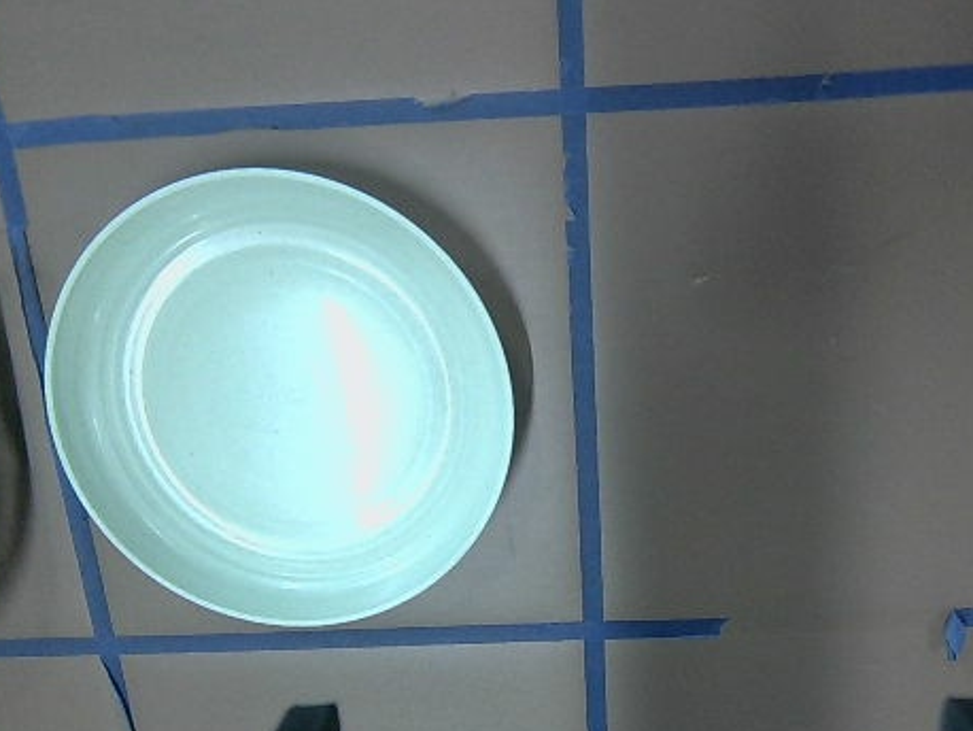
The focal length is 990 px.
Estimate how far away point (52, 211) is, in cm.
41.9
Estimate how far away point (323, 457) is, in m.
0.45
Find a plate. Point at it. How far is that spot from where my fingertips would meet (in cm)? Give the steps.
Where the fingertips would meet: at (638, 723), depth ≈ 15.9 cm
Plate: at (279, 392), depth ≈ 43.6 cm
Ahead = object depth - fingertip depth = 43.6 - 15.9 = 27.7 cm
Right of the fingertips ≈ -13.8 cm
Down from the fingertips ≈ -7.8 cm
Straight-line distance = sqrt(ahead^2 + right^2 + down^2) = sqrt(27.7^2 + (-13.8)^2 + (-7.8)^2) = 31.9 cm
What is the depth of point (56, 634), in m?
0.49
